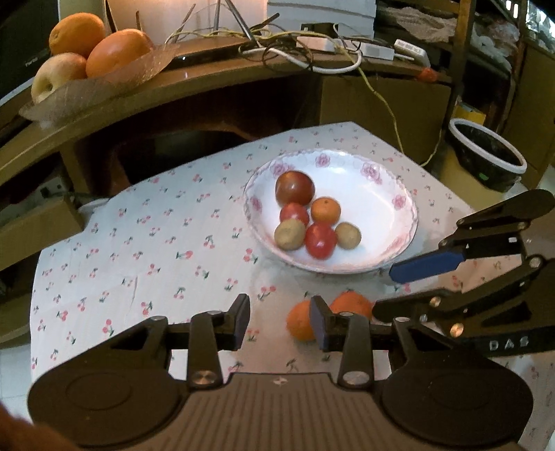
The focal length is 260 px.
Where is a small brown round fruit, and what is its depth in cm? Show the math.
Location: (349, 237)
Edges: (345, 222), (351, 248)
Apparent span = √((351 - 345)² + (248 - 222)²) = 27 px
True span ≈ 2.5 cm
Depth = focal length × true span / apparent span = 260 × 2.5 / 27 = 24.1 cm
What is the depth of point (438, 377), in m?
0.051
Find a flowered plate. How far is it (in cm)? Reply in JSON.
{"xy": [373, 199], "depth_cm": 28.6}
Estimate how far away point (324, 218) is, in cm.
24.9
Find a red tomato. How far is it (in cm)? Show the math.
Location: (321, 238)
Edges: (321, 222), (321, 259)
Apparent span = 259 - 222 = 37 px
True span ≈ 3.3 cm
Depth = focal length × true span / apparent span = 260 × 3.3 / 37 = 23.2 cm
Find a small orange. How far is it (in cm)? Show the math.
Location: (324, 209)
Edges: (310, 207), (340, 213)
Apparent span = √((340 - 310)² + (213 - 207)²) = 31 px
True span ≈ 3.0 cm
Depth = focal length × true span / apparent span = 260 × 3.0 / 31 = 25.2 cm
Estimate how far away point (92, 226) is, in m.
0.272
